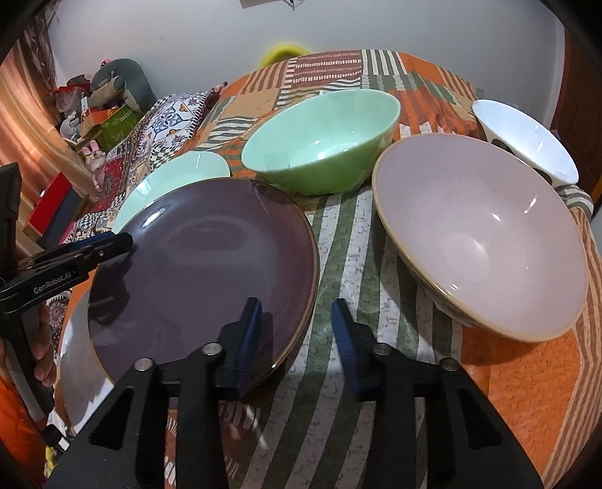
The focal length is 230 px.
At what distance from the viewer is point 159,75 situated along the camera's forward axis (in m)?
0.992

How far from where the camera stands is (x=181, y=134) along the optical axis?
0.523 metres

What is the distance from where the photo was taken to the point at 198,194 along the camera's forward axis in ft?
0.624

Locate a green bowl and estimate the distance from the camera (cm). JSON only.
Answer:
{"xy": [320, 139], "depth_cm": 23.4}

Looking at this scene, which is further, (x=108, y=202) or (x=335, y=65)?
(x=108, y=202)

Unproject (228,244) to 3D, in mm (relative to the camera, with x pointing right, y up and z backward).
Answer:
(-48, 4, -166)

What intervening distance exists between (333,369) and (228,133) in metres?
0.416

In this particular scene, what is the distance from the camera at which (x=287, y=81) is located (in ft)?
1.576

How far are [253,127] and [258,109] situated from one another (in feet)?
0.563

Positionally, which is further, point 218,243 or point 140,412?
point 218,243

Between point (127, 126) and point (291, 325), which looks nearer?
point (291, 325)

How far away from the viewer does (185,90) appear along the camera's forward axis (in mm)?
1124

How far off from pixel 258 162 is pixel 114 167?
0.762 metres

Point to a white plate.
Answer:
[79, 376]

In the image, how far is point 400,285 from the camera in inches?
5.16

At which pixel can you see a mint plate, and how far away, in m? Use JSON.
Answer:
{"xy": [181, 169], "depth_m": 0.294}

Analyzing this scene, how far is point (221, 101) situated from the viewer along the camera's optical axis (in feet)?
1.691

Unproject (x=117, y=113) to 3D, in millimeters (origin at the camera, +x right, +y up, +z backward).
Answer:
(-1068, 825, -906)

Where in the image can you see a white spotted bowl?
[527, 143]

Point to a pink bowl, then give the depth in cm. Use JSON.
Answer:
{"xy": [482, 241], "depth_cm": 12.7}

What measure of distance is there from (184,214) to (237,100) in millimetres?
463

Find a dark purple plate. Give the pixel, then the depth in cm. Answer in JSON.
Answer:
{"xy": [203, 271], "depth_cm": 16.3}

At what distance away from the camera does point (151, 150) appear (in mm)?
484
